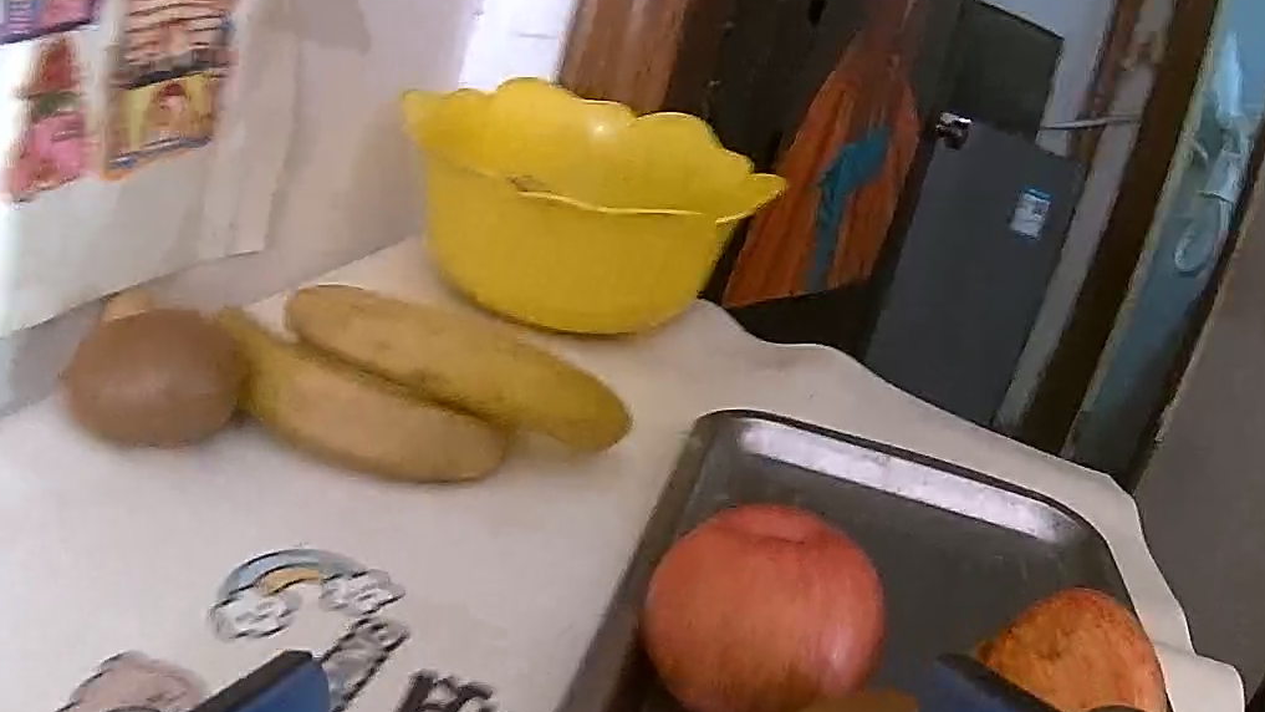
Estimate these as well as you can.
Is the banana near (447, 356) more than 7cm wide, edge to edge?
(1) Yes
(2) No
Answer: 2
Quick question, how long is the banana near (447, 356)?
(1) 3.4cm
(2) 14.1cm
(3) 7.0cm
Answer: 2
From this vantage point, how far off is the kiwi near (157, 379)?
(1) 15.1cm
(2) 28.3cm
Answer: 2
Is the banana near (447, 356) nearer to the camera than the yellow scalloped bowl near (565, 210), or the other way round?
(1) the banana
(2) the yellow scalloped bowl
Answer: 1
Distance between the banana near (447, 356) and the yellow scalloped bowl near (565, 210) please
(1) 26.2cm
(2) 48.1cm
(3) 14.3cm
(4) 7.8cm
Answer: 3
